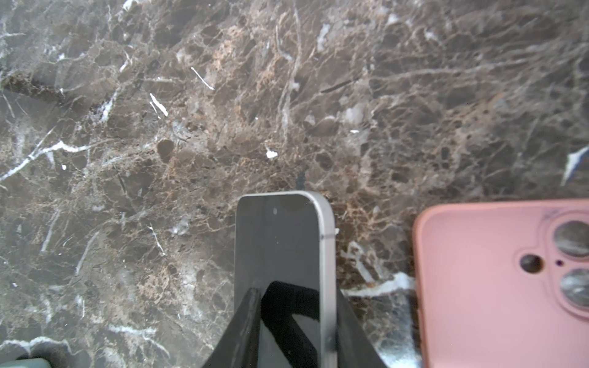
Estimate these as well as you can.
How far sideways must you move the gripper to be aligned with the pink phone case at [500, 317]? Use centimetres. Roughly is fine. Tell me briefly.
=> Close to 9 cm right.
